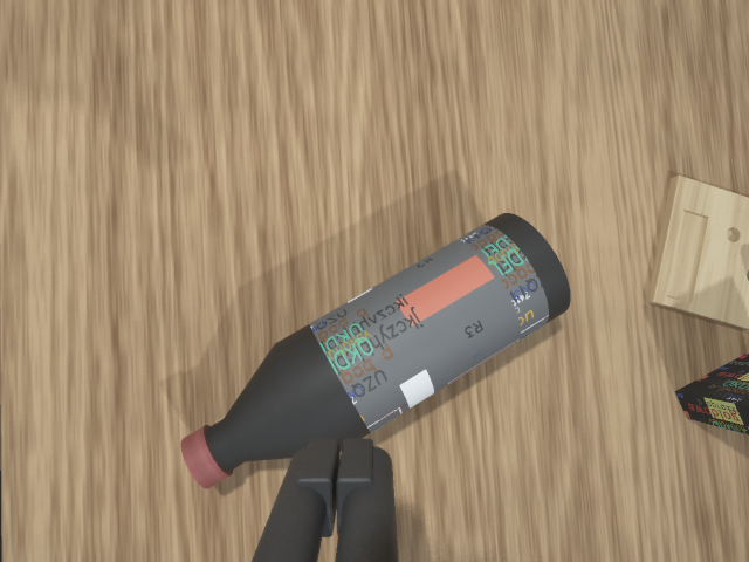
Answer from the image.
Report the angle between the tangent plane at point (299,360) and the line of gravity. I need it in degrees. about 51°
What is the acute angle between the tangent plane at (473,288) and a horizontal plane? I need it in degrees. about 14°
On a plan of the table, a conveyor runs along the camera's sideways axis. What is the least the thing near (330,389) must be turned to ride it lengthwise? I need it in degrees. about 30°
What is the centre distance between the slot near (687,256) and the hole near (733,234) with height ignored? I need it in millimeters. about 39 millimetres
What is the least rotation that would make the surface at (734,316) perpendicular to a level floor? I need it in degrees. about 89°
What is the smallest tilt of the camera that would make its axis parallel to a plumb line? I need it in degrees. about 8°
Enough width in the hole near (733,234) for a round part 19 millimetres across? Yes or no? no
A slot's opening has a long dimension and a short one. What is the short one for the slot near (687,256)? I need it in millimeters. about 19 millimetres
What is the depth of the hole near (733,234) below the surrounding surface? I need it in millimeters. about 5 millimetres
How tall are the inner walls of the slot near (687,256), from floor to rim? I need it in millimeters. about 4 millimetres
